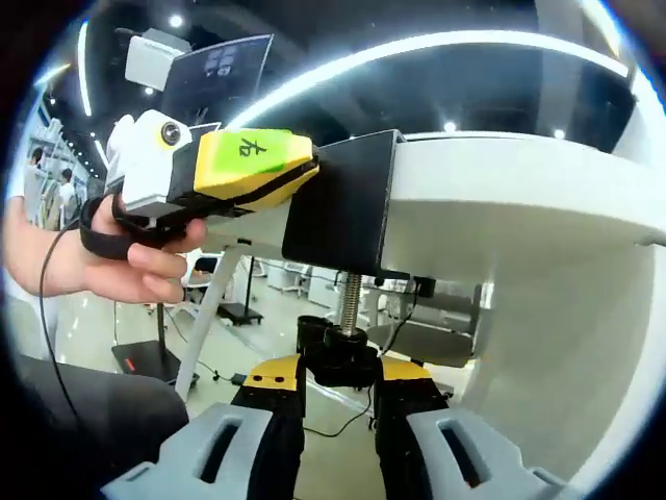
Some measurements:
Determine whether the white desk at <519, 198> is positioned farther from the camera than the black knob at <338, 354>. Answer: No
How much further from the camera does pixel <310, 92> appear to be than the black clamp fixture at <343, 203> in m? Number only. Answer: 2.365
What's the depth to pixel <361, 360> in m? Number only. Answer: 0.094
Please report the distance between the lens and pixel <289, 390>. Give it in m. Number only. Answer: 0.071
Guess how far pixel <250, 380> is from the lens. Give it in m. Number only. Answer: 0.073
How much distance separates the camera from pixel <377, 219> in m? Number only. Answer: 0.071
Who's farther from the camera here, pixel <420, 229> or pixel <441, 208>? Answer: pixel <420, 229>
